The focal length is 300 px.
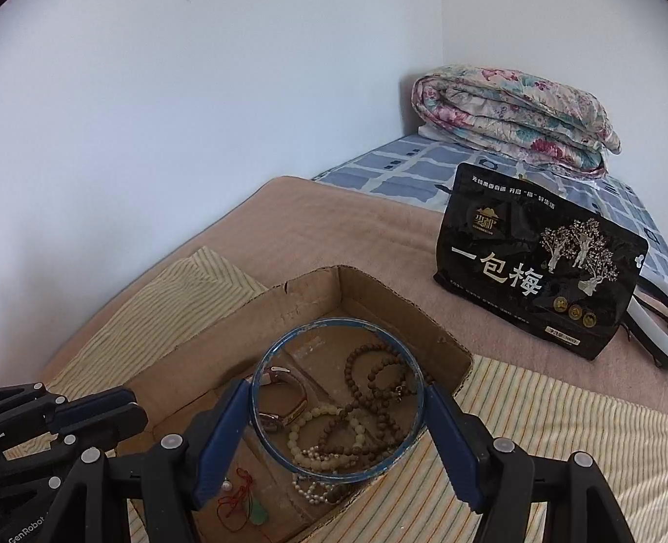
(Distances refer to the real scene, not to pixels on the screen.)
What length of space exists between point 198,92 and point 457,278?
1.594 feet

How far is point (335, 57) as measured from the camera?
2.031ft

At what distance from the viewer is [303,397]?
23.4 cm

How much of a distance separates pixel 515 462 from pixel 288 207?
519 mm

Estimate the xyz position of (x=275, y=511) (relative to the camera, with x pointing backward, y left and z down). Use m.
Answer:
(-0.165, 0.044, 0.173)

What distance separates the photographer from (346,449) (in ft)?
0.665

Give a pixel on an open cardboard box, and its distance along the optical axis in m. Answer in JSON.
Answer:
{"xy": [186, 360], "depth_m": 0.228}

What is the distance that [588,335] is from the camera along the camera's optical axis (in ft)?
0.758

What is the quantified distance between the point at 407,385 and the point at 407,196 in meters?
0.422

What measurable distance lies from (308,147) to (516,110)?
0.696 m

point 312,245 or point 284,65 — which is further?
point 284,65

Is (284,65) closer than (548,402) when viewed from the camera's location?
No

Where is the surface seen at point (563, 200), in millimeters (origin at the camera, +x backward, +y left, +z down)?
(-228, -226, -77)

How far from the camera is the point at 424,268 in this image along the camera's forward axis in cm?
38.2

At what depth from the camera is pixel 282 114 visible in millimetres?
569

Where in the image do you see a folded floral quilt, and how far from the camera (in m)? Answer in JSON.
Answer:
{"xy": [513, 111], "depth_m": 0.755}

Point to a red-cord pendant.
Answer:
(244, 507)

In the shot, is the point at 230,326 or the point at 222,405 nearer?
the point at 222,405

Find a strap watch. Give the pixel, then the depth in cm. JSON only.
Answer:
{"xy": [283, 394], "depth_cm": 24.6}

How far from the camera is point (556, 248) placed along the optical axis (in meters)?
0.248

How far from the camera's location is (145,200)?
400mm

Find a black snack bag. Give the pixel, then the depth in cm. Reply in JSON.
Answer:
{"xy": [537, 262], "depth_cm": 26.7}

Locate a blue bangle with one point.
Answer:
(283, 463)
